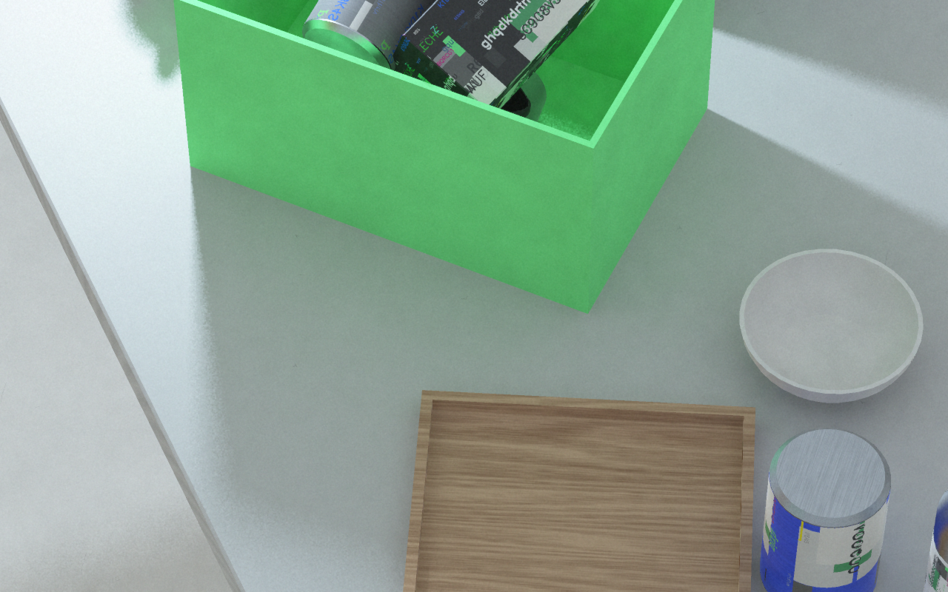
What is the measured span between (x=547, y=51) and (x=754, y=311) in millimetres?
218

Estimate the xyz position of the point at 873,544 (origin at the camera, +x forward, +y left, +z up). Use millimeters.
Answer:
(2265, -244, -152)

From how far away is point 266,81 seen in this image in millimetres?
2433

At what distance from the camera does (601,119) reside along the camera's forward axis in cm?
256.5

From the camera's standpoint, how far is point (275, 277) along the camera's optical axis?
248.4 centimetres

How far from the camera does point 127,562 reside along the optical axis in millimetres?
3306

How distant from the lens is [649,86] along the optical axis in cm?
240.5

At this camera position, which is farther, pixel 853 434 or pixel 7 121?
pixel 7 121

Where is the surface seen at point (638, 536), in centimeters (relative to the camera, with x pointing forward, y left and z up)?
(235.0, -10.4, -15.3)

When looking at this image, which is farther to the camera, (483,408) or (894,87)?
(894,87)

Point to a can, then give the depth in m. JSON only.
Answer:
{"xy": [824, 513], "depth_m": 2.230}

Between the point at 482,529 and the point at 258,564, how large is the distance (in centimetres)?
14.4

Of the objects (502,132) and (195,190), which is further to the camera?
(195,190)

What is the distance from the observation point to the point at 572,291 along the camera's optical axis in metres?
2.453

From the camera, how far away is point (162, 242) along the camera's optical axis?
8.211 ft

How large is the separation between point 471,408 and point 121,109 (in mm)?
359

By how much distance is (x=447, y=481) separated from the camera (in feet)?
7.797

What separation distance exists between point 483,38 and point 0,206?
126.9 cm
